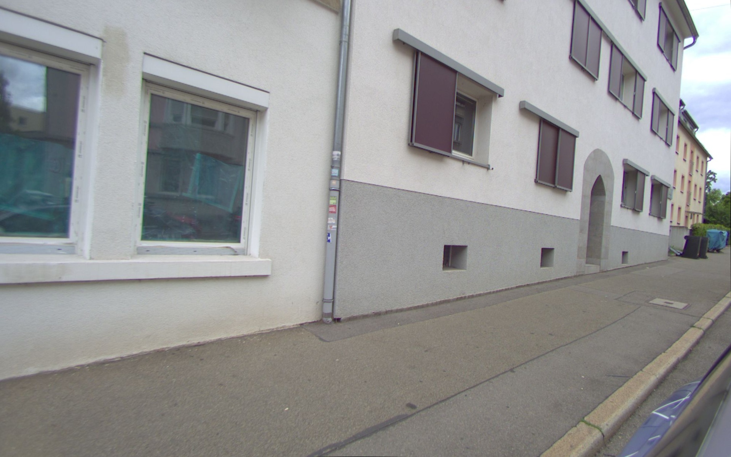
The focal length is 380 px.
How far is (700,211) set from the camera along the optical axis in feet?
119

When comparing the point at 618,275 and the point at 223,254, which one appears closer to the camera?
the point at 223,254

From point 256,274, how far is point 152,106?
184cm

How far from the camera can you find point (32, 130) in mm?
2960

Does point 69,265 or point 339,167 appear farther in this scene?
point 339,167

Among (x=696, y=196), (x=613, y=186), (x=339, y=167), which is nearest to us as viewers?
(x=339, y=167)

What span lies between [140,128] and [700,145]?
4526cm

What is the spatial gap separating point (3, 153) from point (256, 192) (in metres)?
2.03

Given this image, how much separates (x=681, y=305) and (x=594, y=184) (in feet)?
12.4

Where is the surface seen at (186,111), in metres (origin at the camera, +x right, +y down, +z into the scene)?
(-1.70, -1.06, 3.69)

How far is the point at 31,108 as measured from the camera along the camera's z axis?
117 inches

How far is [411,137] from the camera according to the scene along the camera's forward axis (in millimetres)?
5173

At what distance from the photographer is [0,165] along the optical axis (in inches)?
114

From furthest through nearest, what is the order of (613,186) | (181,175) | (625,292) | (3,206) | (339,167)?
(613,186), (625,292), (339,167), (181,175), (3,206)

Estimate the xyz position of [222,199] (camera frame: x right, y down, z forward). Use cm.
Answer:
(-145, -24, 397)

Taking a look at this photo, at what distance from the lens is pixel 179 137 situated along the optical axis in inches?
144

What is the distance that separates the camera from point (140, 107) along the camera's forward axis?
135 inches

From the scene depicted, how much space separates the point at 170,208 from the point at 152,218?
180 mm

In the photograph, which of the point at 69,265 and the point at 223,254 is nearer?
the point at 69,265

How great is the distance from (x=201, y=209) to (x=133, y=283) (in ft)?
3.03

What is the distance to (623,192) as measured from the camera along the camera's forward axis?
505 inches

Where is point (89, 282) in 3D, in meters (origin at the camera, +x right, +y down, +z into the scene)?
(-2.22, 0.45, 3.09)

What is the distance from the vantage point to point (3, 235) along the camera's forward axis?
9.39ft
